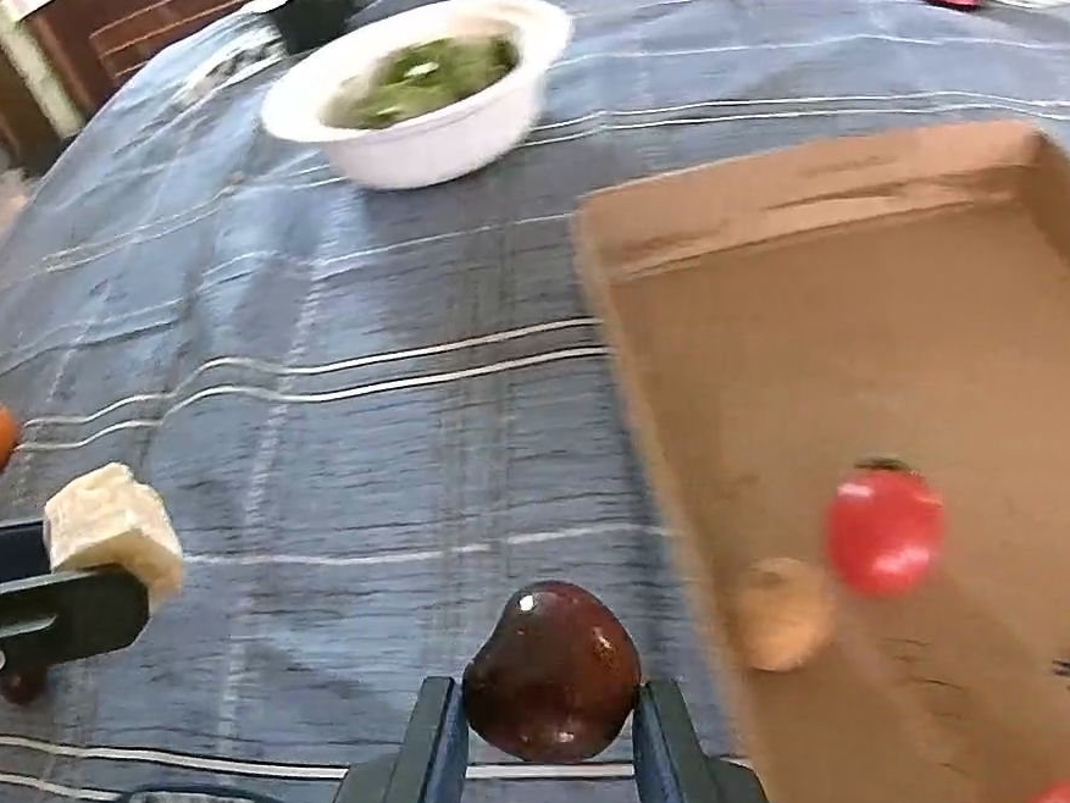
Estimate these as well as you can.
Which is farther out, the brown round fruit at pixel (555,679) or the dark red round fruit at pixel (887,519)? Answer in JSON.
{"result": "dark red round fruit"}
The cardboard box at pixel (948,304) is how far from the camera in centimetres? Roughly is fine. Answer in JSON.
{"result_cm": 24}
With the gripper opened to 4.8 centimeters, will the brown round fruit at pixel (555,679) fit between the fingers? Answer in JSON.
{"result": true}
